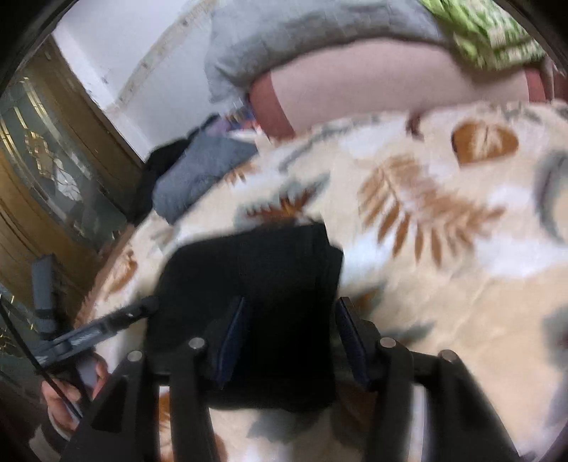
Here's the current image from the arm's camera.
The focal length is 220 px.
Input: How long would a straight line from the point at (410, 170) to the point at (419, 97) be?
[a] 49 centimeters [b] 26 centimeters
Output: b
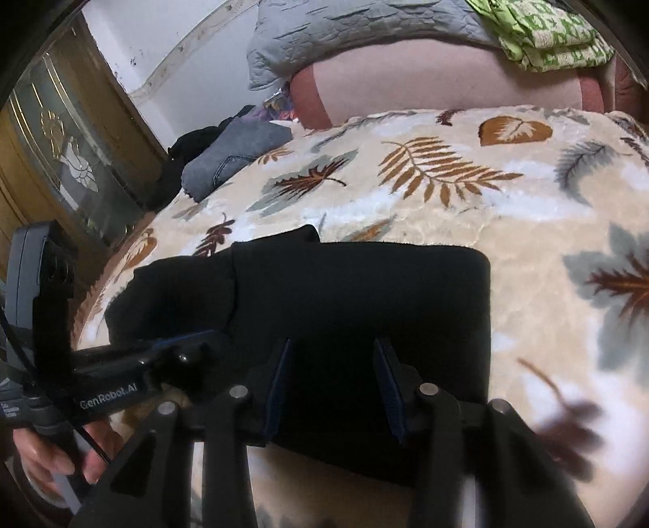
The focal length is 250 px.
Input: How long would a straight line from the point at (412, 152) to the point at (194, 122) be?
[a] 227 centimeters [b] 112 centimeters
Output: b
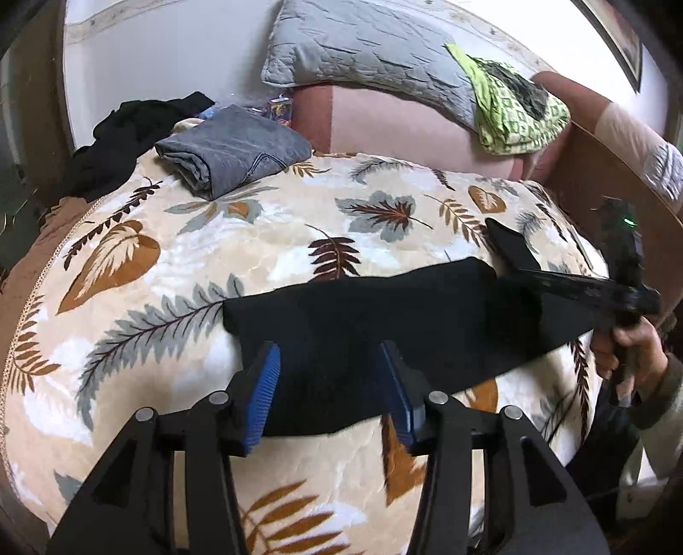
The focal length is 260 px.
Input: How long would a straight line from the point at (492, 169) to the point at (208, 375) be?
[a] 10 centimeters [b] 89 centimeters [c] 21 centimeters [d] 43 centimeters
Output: b
